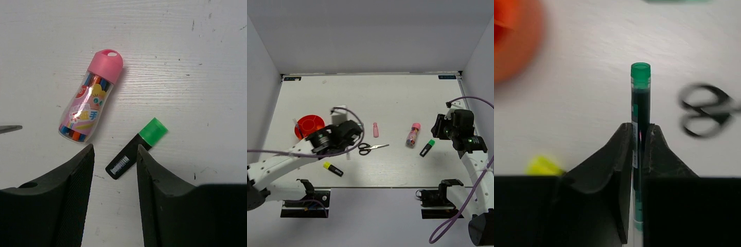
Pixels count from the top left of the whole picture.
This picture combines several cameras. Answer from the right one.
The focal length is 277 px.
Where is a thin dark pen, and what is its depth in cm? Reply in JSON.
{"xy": [639, 93], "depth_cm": 12.7}
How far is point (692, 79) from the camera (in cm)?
33.3
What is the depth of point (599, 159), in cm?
9.4
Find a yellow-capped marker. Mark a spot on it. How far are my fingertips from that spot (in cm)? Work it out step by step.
Where the fingertips would meet: at (640, 130), depth ≈ 14.9 cm
Yellow-capped marker: at (544, 165), depth ≈ 30.7 cm
Forward = object depth - fingertip depth = 30.7 - 14.9 = 15.8 cm
Right of the fingertips ≈ -11.4 cm
Down from the fingertips ≈ 5.8 cm
Total distance = √(forward² + right² + down²) = √(15.8² + (-11.4)² + 5.8²) = 20.3 cm
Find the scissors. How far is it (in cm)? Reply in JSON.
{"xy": [726, 110], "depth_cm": 33.2}
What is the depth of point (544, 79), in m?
0.320
